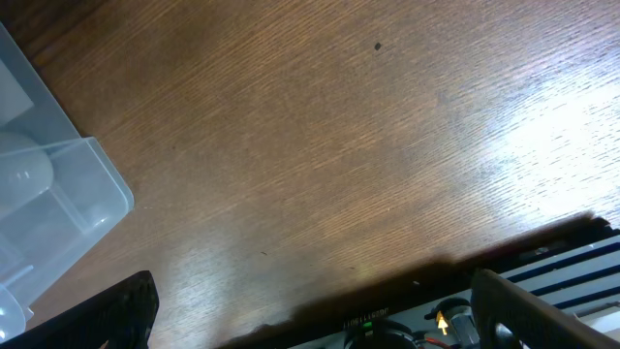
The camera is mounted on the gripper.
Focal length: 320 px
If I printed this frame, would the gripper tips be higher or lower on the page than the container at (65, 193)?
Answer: Lower.
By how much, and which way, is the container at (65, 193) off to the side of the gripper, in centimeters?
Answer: Left by 23.0 centimeters.
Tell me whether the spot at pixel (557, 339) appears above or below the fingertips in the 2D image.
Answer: Below.
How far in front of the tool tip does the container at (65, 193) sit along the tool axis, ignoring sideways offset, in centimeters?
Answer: 18.6 centimeters.
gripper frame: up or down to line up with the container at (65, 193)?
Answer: Down.
